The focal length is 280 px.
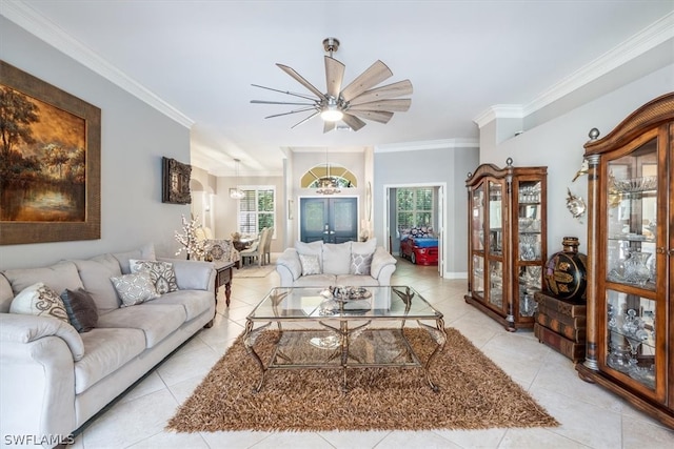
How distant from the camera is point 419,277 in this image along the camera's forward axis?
615cm

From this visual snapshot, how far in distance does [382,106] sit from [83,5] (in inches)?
96.2

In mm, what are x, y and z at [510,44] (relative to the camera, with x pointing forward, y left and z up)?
(2543, -1582, 1645)

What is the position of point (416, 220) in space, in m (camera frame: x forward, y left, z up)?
(10.09, -2.88, 0.15)

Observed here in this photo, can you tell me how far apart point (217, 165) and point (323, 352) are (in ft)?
25.1

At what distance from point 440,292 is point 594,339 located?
8.78ft

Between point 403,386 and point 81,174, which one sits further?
point 81,174

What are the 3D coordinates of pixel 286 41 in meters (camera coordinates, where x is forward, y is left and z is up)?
(2.49, 0.45, 1.64)

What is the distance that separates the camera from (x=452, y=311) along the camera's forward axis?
152 inches

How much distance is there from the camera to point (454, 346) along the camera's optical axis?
2.80m

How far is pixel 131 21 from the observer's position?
7.29 feet

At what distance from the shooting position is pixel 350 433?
1681 mm

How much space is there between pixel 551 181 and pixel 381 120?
2135 millimetres

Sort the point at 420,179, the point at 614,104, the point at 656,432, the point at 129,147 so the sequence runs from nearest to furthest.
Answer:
the point at 656,432, the point at 614,104, the point at 129,147, the point at 420,179

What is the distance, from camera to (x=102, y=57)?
272 cm

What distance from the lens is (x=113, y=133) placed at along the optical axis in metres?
3.03

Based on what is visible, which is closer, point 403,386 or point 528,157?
point 403,386

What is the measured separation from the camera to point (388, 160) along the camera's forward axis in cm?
620

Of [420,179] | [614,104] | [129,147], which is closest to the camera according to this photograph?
[614,104]

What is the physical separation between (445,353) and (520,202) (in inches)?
79.1

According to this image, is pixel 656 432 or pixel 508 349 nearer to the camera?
pixel 656 432

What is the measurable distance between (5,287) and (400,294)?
298 centimetres

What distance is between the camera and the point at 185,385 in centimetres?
219
